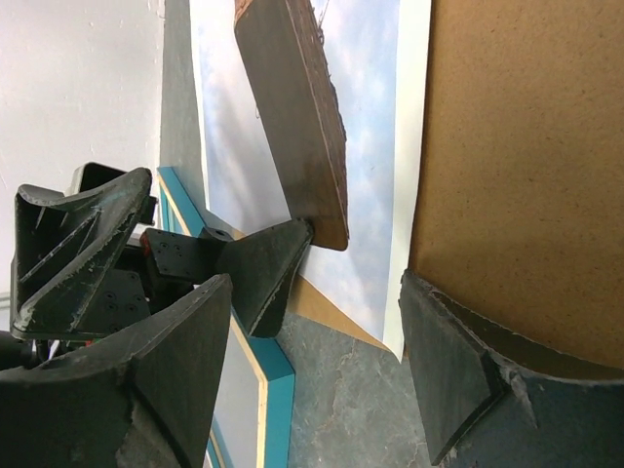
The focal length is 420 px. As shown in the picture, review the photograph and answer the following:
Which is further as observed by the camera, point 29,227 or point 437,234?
point 29,227

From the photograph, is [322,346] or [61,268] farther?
[322,346]

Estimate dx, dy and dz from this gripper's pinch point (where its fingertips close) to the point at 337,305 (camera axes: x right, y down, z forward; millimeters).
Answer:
(11, 18, 61)

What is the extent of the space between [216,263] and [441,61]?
7.88 inches

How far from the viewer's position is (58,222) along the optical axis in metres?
0.216

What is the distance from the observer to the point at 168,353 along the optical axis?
8.7 cm

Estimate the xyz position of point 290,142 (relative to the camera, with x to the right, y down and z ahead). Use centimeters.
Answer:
(-1.2, -5.1, 23.5)

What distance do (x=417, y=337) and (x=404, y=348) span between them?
0.154 feet

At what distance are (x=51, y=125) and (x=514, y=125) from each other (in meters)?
0.695

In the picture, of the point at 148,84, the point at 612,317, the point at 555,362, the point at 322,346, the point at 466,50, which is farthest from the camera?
the point at 148,84

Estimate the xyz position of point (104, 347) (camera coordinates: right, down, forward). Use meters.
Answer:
(-0.041, 0.023, 0.084)

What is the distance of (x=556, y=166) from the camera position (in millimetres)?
100

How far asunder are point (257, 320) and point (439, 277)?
129 millimetres

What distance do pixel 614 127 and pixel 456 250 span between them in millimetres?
55

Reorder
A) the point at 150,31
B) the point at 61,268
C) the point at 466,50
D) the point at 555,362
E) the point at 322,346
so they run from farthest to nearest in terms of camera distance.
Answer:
the point at 150,31 → the point at 322,346 → the point at 61,268 → the point at 466,50 → the point at 555,362

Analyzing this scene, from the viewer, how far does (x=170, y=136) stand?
0.600 m

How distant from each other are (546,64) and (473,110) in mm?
23

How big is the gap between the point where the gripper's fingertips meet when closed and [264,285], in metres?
0.095

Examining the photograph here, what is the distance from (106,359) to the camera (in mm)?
76

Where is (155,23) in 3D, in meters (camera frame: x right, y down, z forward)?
(-0.202, -0.271, 0.545)

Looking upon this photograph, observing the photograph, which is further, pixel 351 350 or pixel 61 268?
pixel 351 350

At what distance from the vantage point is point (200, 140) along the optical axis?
0.433 meters

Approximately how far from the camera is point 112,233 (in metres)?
0.168

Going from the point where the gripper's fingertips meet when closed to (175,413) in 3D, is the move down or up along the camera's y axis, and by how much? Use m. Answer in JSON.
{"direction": "down", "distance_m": 0.021}

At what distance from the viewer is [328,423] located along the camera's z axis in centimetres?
24.7

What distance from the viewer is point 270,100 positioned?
25.1 centimetres

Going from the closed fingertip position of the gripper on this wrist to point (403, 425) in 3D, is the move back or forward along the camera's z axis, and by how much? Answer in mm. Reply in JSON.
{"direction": "forward", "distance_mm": 29}
